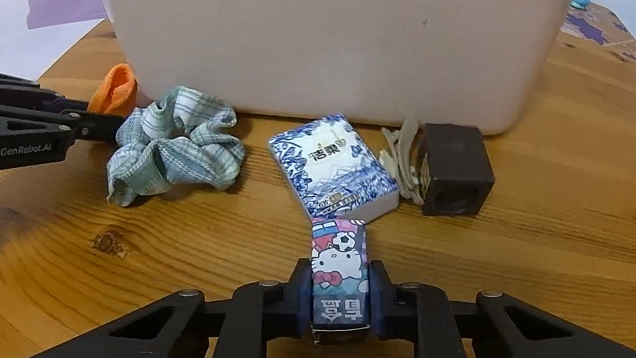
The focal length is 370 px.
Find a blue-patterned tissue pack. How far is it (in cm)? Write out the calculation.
Pixel: (333, 167)
Edge pixels: (295, 194), (371, 151)
Apparent size = sqrt((371 - 295)**2 + (194 - 151)**2) = 87 px
Real size ~ 4.6 cm
Distance = focal length * real size / apparent size = 370 * 4.6 / 87 = 19.6 cm
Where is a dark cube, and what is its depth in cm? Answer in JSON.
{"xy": [455, 170], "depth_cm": 17.5}
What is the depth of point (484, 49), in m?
0.17
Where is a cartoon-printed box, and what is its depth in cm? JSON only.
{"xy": [340, 273], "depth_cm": 12.7}
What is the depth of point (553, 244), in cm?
18.3
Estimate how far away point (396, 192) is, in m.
0.18
